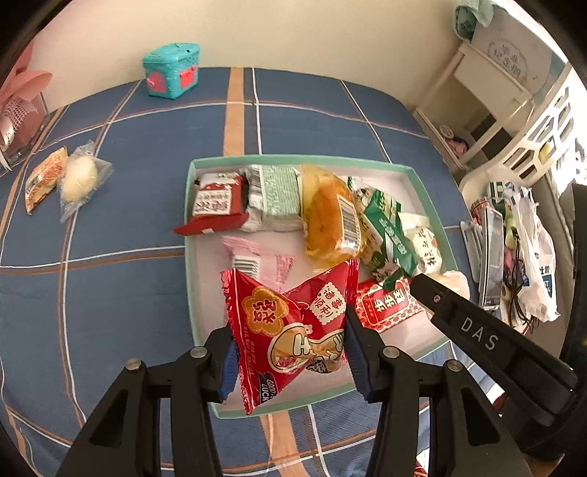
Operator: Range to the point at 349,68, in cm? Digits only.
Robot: 36.9
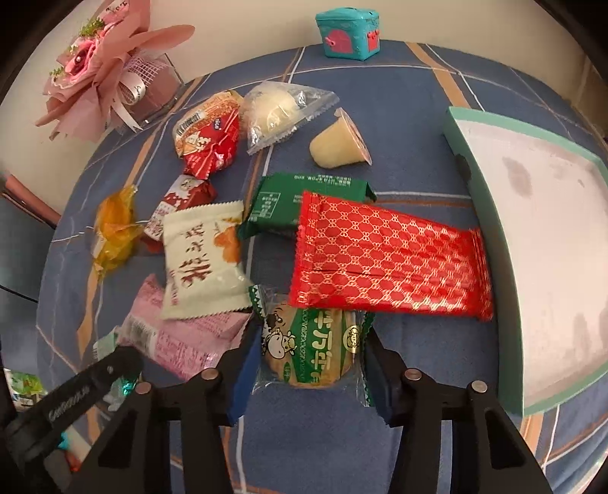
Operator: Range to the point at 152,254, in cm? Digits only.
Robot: 18.2
